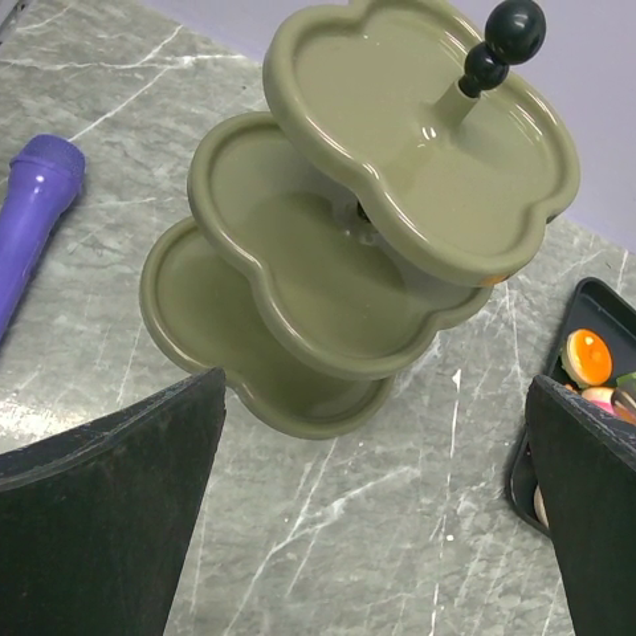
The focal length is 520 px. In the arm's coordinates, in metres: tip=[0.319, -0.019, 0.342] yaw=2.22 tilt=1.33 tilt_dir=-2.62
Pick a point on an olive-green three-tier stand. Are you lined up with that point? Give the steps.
Olive-green three-tier stand: at (323, 284)
Going straight down, the gripper lands at: (195, 485)
Gap right in the picture ≈ 0.043 m
Gap up in the picture ≈ 0.124 m
Picture right, in the arm's axes = (cos(yaw), sin(yaw)) = (cos(2.22), sin(2.22)) = (-0.605, 0.797)
Picture up, in the arm's axes = (-sin(yaw), cos(yaw)) = (-0.797, -0.605)
Move = gap right × picture right + gap up × picture up = 0.043 × (-0.605, 0.797) + 0.124 × (-0.797, -0.605) = (-0.125, -0.041) m
Target = tip + move = (0.319, -0.019) + (-0.125, -0.041) = (0.194, -0.060) m
Length of the move = √((-0.125)² + (-0.041)²) = 0.132 m
Lined up (within 0.02 m)? 0.132 ≥ 0.02, so no
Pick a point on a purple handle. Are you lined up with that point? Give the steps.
Purple handle: at (44, 188)
Going straight down, the gripper lands at: (195, 485)
Gap right in the picture ≈ -0.153 m
Gap up in the picture ≈ 0.205 m
Picture right, in the arm's axes = (cos(yaw), sin(yaw)) = (cos(2.22), sin(2.22)) = (-0.605, 0.797)
Picture up, in the arm's axes = (-sin(yaw), cos(yaw)) = (-0.797, -0.605)
Move = gap right × picture right + gap up × picture up = -0.153 × (-0.605, 0.797) + 0.205 × (-0.797, -0.605) = (-0.071, -0.246) m
Target = tip + move = (0.319, -0.019) + (-0.071, -0.246) = (0.248, -0.265) m
Length of the move = √((-0.071)² + (-0.246)²) = 0.256 m
Lined up (within 0.02 m)? 0.256 ≥ 0.02, so no
